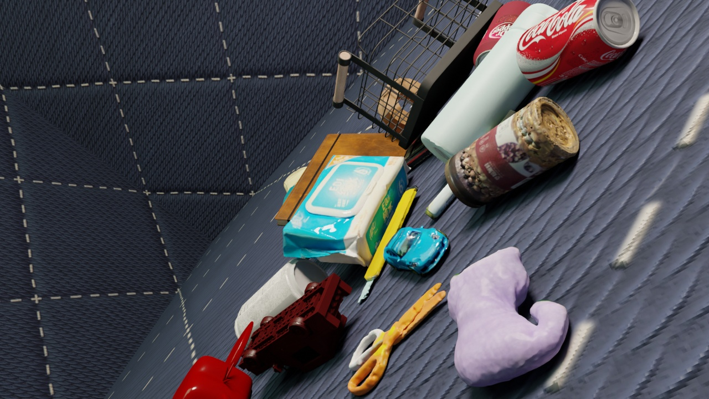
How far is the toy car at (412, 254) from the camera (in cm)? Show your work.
Edges: (384, 249), (447, 249)
True size across the view: about 6.6 cm
Apparent size = 447 - 384 = 63 px
Focal length: about 510 px
Depth = focal length * true size / apparent size = 510 * 6.6 / 63 = 53.4 cm
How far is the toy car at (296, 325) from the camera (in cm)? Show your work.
Edges: (238, 365), (350, 292)
True size across the view: about 15.1 cm
Apparent size = sqrt((350 - 238)^2 + (365 - 292)^2) = 134 px
Depth = focal length * true size / apparent size = 510 * 15.1 / 134 = 57.5 cm
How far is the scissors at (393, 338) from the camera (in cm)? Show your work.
Edges: (438, 283), (352, 393)
True size across the view: about 12.6 cm
Apparent size = sqrt((438 - 352)^2 + (393 - 283)^2) = 140 px
Depth = focal length * true size / apparent size = 510 * 12.6 / 140 = 45.9 cm
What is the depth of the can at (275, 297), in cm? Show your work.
Edges: (234, 332), (319, 265)
True size across the view: about 14.3 cm
Apparent size = sqrt((319 - 234)^2 + (332 - 265)^2) = 108 px
Depth = focal length * true size / apparent size = 510 * 14.3 / 108 = 67.5 cm
